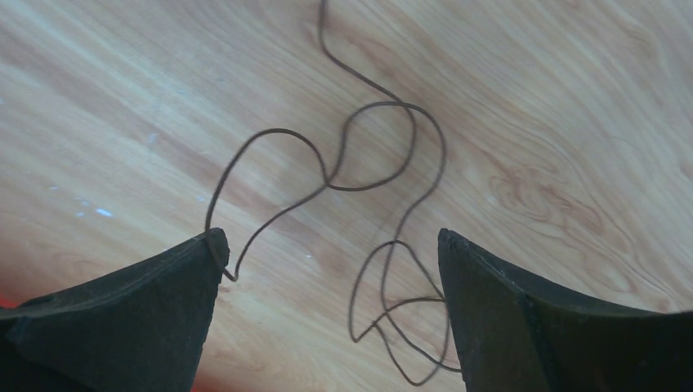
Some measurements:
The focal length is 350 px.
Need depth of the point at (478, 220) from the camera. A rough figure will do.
0.20 m
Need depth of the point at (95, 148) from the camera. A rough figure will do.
0.18 m
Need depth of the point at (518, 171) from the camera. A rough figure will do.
0.19 m
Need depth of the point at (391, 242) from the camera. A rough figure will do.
0.21 m
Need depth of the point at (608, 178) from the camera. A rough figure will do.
0.20 m
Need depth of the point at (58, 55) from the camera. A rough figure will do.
0.16 m
